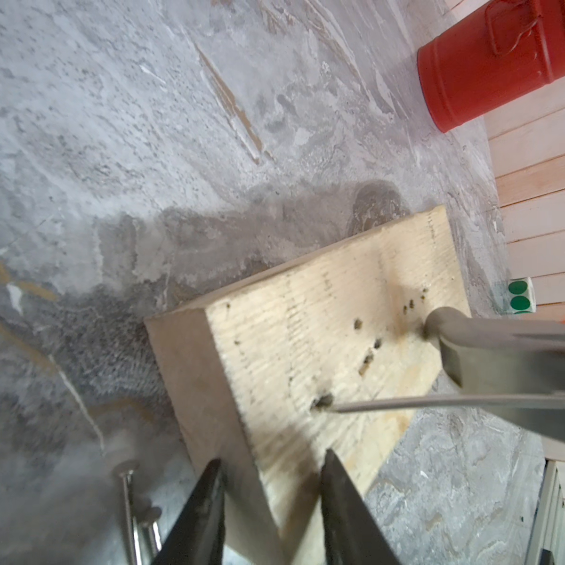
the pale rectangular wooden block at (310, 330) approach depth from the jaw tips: 23 millimetres
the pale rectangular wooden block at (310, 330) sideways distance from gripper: right: 12 millimetres
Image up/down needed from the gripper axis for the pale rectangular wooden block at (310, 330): up
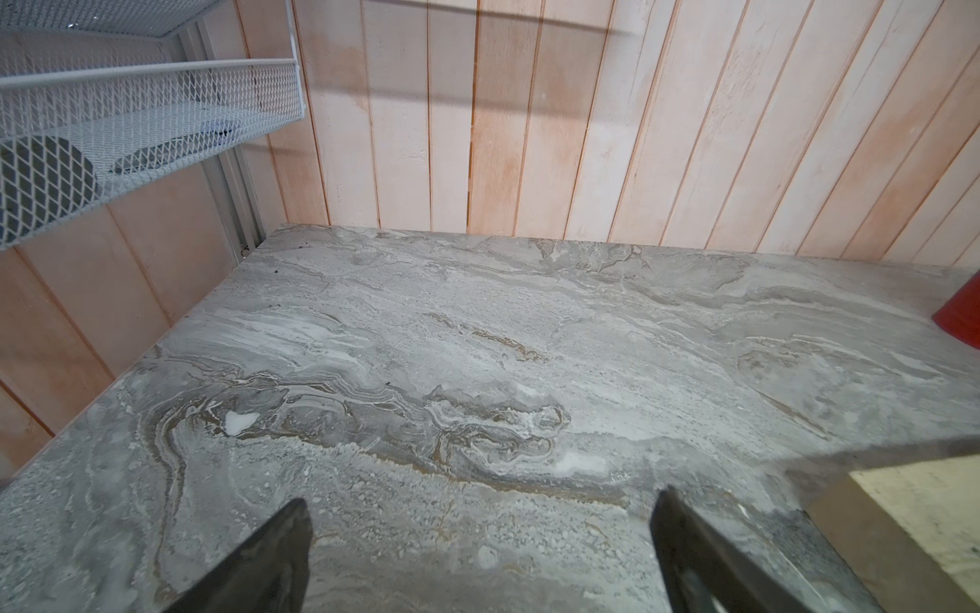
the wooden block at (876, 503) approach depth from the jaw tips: 53 millimetres
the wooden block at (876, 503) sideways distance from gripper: right: 203 millimetres
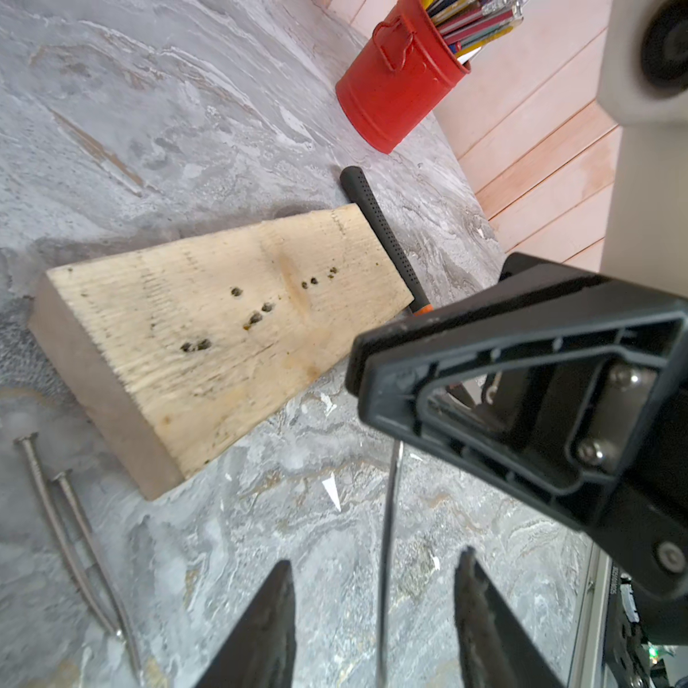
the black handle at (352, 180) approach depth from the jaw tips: 303 millimetres
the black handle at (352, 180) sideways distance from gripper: left: 20 millimetres
